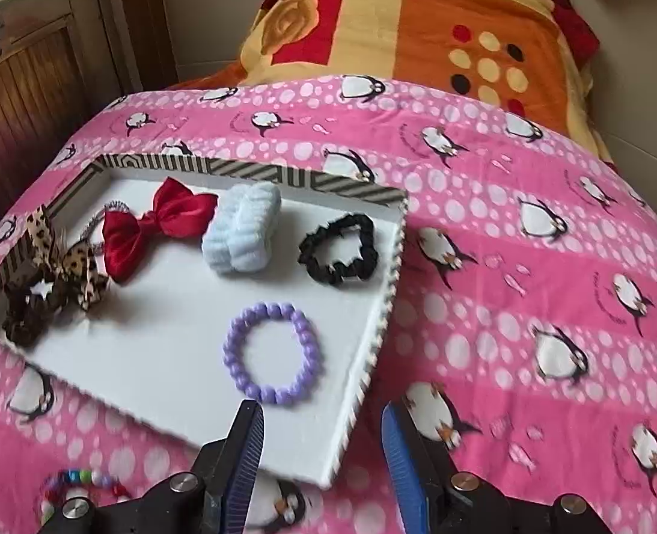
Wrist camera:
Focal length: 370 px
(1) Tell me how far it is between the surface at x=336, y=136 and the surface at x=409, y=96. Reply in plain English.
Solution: 106 millimeters or so.
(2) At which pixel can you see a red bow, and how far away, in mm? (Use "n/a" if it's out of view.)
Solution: x=151, y=229, 286 millimeters
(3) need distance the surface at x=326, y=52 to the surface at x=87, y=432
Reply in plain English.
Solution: 490 millimeters or so.
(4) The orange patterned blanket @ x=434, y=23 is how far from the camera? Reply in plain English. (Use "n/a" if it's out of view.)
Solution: Somewhere near 427 millimeters.
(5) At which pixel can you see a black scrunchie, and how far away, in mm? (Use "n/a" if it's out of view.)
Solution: x=338, y=246, 293 millimeters
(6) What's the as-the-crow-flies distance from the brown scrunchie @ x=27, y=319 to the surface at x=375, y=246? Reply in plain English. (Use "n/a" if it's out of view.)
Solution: About 291 millimeters.
